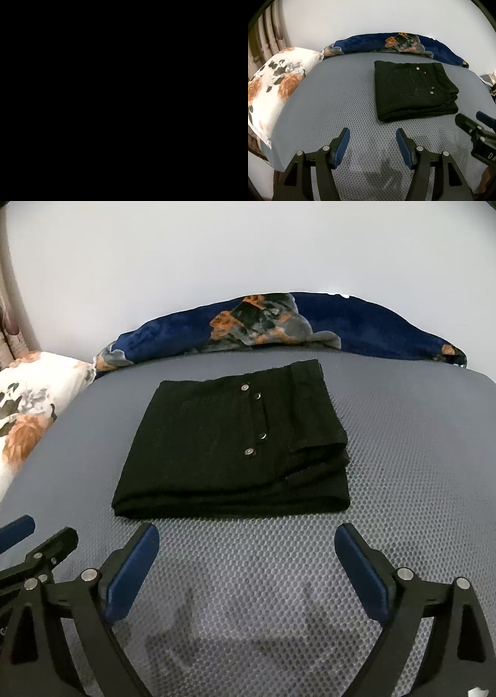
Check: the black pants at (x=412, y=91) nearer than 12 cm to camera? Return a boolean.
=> false
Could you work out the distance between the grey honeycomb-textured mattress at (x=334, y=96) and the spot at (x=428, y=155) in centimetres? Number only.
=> 29.0
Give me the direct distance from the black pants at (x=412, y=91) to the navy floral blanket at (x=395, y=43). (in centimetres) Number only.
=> 34.5
